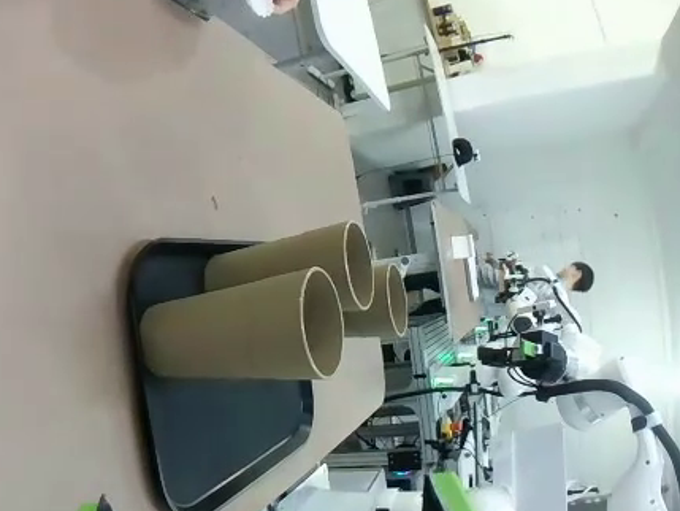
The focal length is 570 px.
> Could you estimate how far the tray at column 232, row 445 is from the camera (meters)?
0.576
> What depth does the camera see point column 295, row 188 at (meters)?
0.850
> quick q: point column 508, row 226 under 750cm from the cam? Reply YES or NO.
YES.
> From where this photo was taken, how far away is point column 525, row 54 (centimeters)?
457.2
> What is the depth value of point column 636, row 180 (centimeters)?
509.1
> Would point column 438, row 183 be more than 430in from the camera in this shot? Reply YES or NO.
NO.
